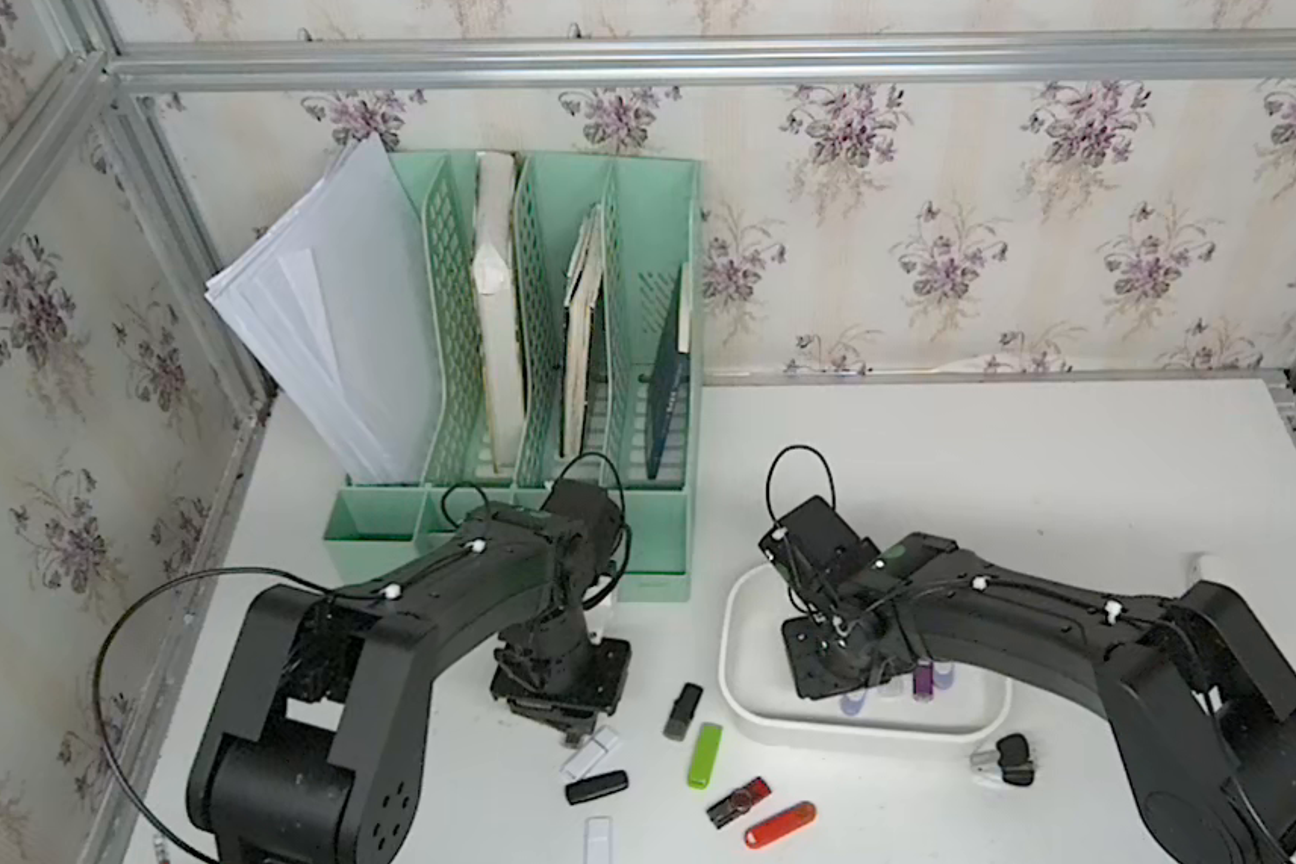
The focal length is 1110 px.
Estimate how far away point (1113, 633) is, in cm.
58.4
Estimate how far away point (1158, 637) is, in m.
0.577
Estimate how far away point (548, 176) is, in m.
1.062
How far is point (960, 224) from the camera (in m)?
1.140
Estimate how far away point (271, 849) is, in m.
0.523
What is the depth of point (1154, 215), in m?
1.133
